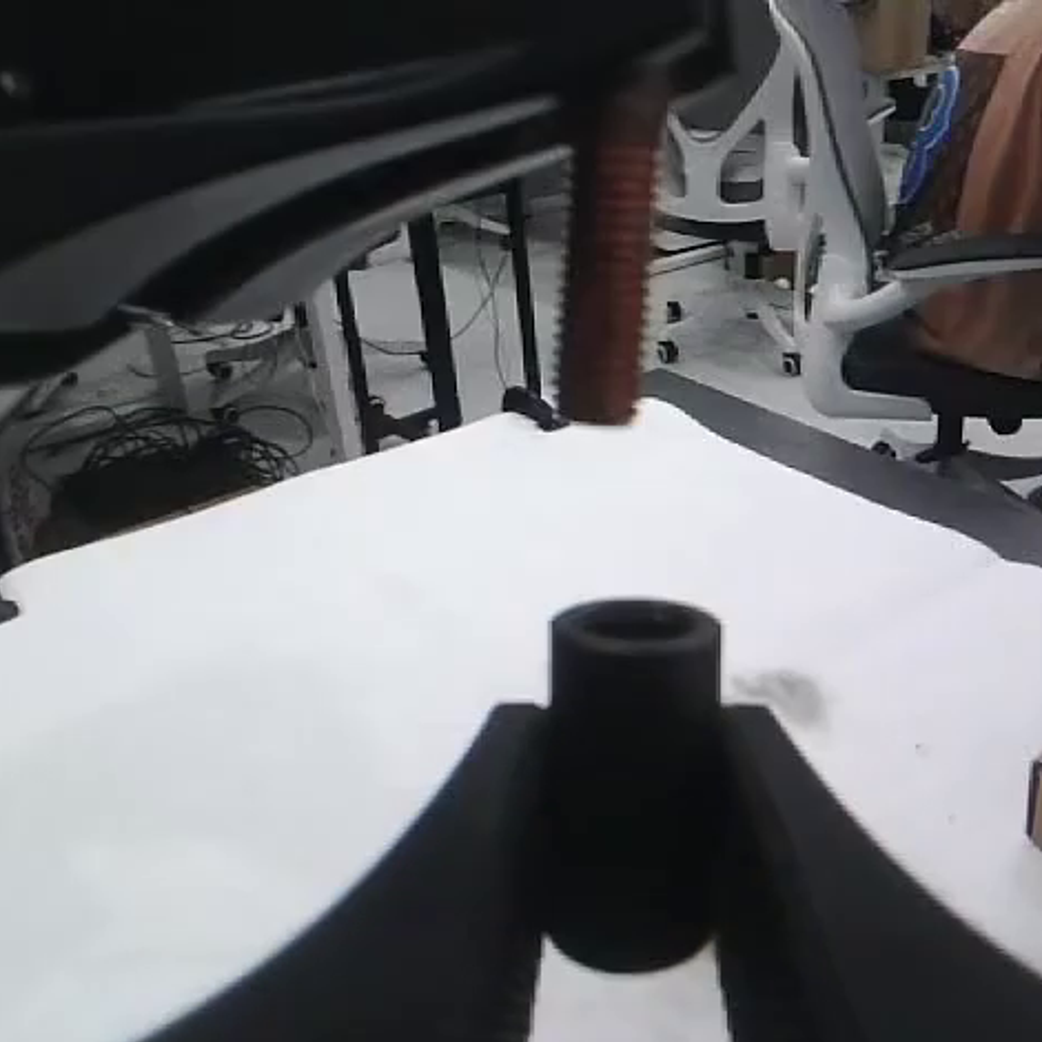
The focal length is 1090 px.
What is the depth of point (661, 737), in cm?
10.5
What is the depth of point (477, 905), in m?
0.078
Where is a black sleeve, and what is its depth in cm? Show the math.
Position in the image: (632, 661)
Edge pixels: (635, 599), (635, 972)
Apparent size = 972 - 599 = 373 px
Real size ≈ 3.7 cm
Depth = focal length * real size / apparent size = 1090 * 3.7 / 373 = 10.8 cm
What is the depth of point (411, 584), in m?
0.666
